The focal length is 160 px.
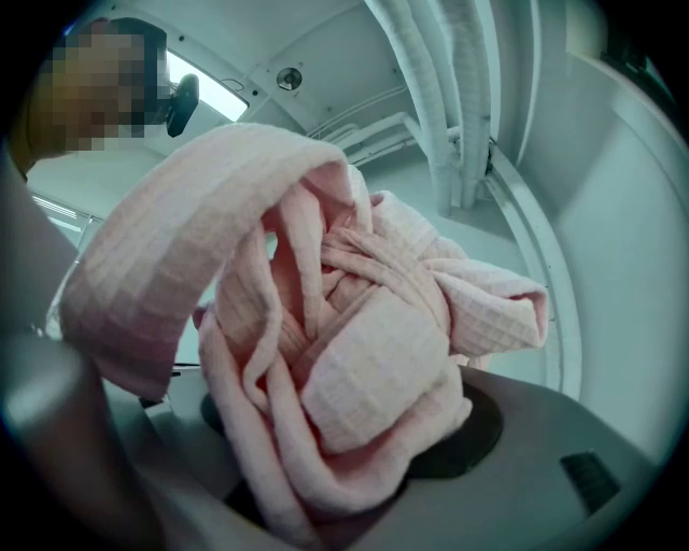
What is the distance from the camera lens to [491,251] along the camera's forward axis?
88.1 cm
